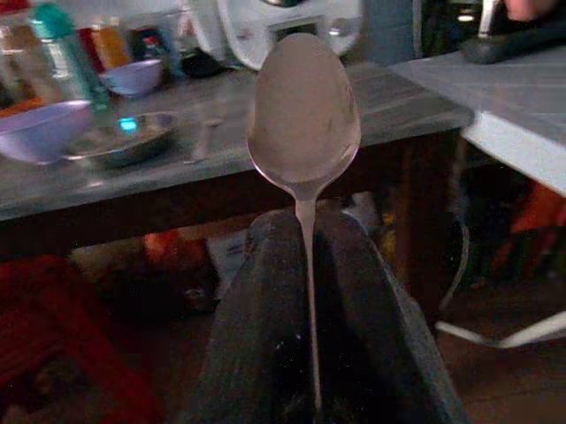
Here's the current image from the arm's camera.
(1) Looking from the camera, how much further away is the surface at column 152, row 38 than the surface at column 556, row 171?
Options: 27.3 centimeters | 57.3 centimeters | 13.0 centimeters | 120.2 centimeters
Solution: 57.3 centimeters
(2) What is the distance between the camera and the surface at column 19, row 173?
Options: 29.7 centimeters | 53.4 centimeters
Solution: 53.4 centimeters
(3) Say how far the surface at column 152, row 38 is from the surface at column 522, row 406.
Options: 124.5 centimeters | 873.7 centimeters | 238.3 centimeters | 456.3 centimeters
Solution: 124.5 centimeters
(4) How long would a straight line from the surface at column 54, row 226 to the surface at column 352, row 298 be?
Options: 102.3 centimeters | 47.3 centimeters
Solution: 47.3 centimeters
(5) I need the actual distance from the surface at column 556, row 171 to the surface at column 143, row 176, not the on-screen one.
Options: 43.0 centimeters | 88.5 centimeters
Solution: 43.0 centimeters
